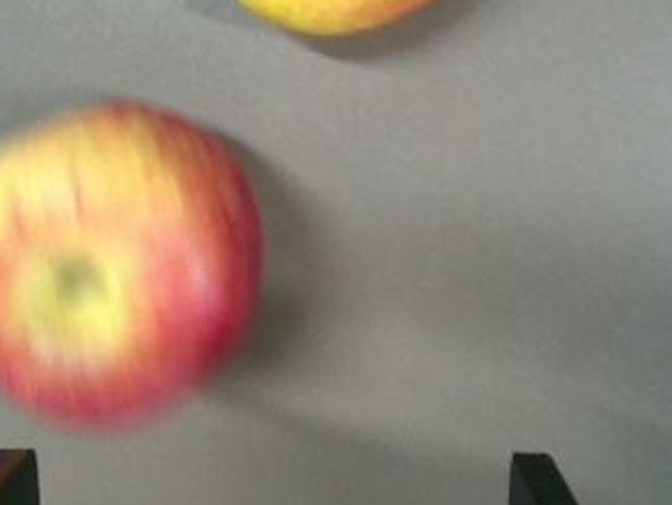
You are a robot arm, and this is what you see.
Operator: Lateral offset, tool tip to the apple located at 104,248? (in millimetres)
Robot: left: 35 millimetres
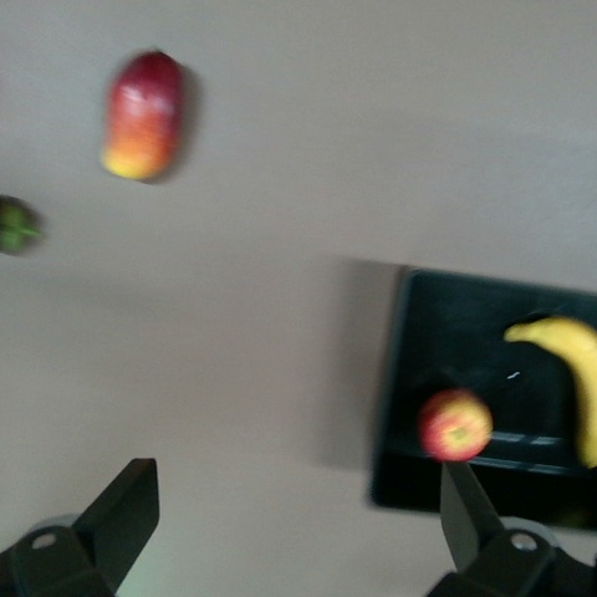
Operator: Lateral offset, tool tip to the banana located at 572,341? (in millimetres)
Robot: right: 263 millimetres
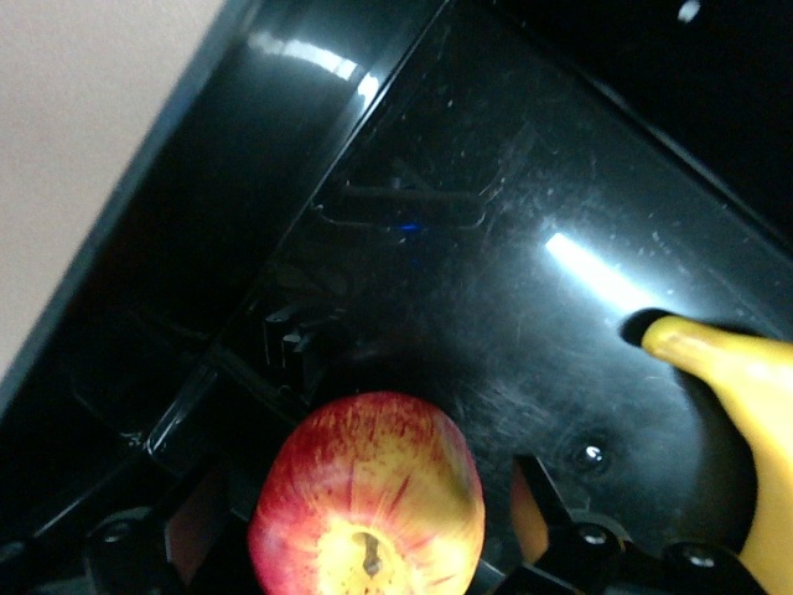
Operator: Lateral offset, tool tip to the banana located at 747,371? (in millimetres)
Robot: right: 128 millimetres
